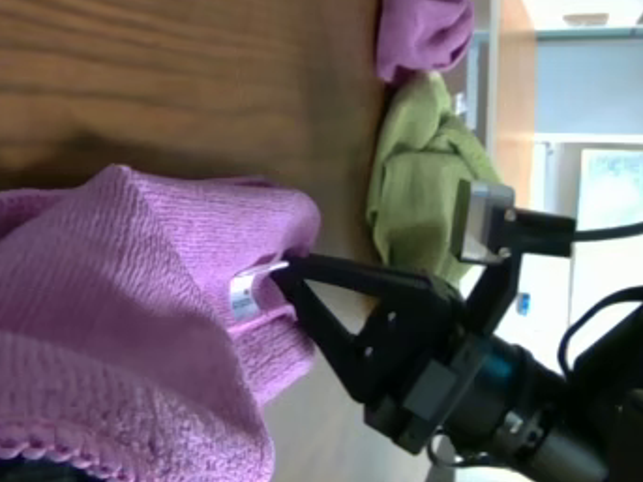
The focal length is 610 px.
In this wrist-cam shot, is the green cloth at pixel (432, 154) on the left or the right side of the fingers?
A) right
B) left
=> A)
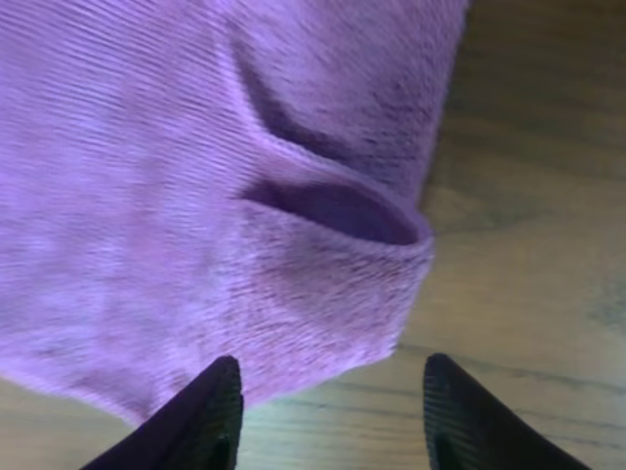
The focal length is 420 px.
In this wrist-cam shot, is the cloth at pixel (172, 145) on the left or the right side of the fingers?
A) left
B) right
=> A)
